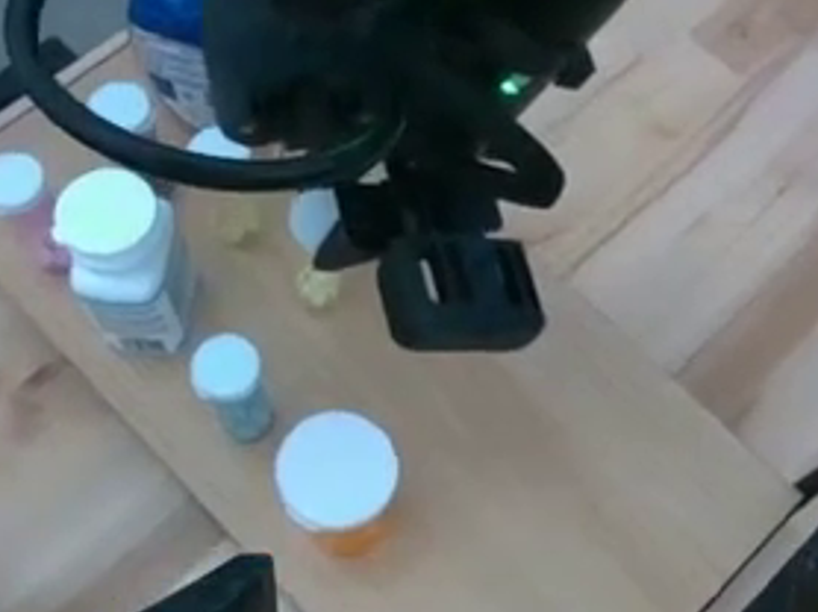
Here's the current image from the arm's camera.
Set the gripper width for the white cap at column 336, row 463: how wide is it?
1: 10cm
2: 5cm
Answer: 2
